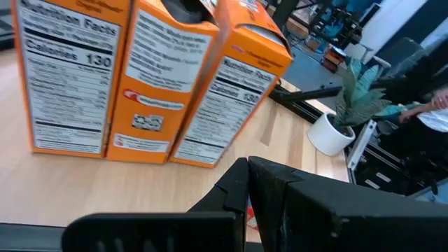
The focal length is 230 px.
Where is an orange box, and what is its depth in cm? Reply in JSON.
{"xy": [173, 31], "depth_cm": 9.6}
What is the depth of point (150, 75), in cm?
11.3
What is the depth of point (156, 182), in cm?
16.9
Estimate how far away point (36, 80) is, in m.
0.106
